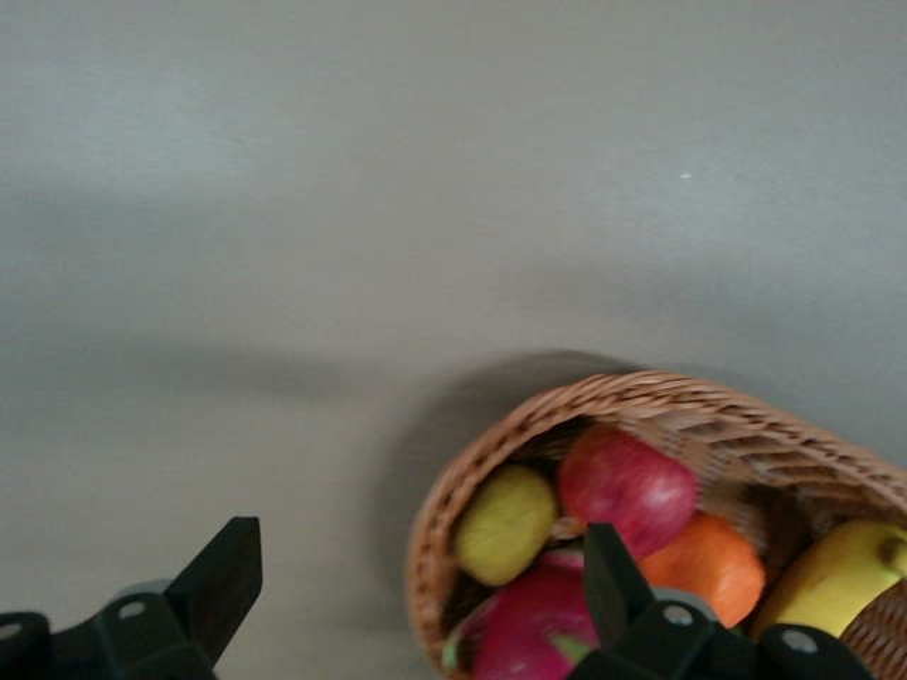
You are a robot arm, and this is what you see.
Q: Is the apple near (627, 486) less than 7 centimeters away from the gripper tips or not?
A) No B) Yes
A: A
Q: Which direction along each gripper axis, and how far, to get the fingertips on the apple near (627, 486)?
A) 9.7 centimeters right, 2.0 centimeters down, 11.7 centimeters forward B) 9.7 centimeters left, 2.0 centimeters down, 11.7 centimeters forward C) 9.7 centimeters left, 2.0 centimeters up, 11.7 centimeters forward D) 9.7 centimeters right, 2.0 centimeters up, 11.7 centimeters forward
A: A
